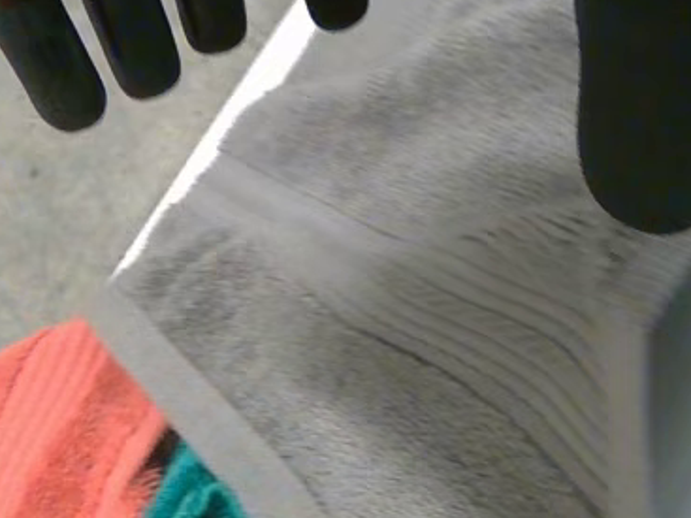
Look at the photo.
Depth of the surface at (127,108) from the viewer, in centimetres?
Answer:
~61.0 cm
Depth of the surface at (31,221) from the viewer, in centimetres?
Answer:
~58.8 cm
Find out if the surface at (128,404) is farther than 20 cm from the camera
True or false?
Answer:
True
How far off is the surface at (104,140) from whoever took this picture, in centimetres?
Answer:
~60.5 cm
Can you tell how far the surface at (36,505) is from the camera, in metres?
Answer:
~0.249 m
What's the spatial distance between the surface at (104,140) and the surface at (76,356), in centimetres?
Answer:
~36.4 cm
